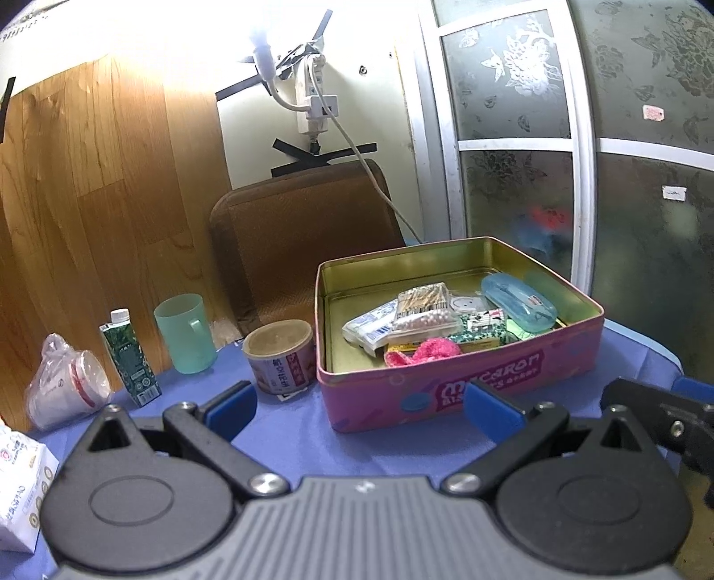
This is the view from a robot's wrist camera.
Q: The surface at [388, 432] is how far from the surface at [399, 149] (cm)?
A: 59.0 cm.
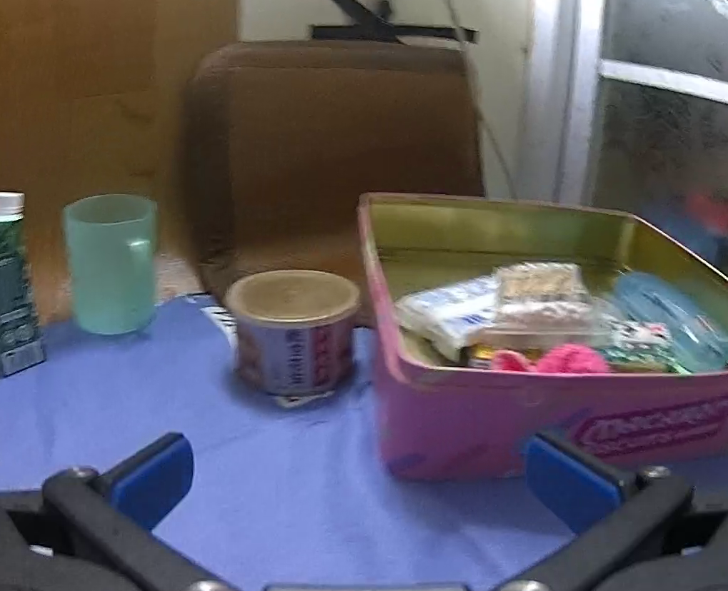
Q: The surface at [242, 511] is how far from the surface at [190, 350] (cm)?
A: 16.4 cm.
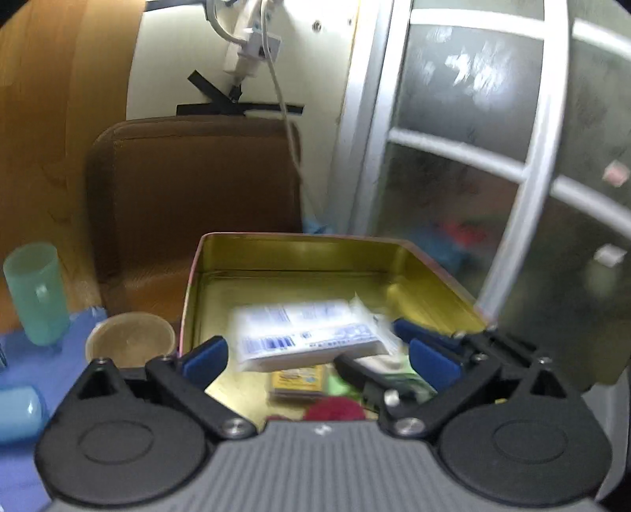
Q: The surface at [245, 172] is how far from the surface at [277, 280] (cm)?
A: 17.0 cm.
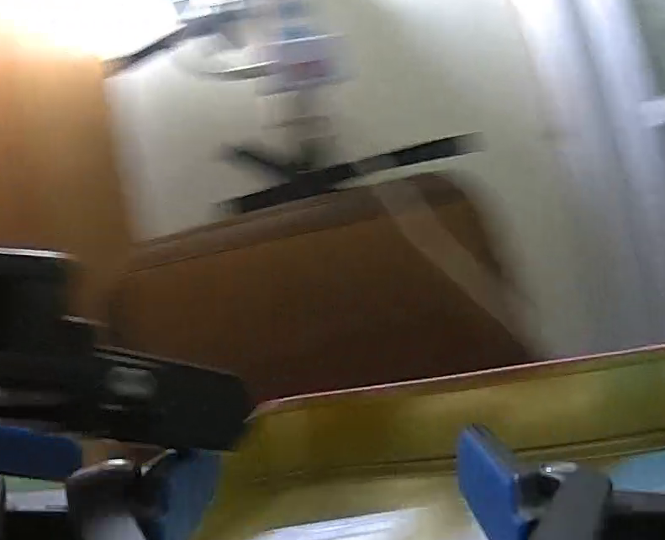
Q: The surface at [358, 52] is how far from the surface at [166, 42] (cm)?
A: 18.2 cm.
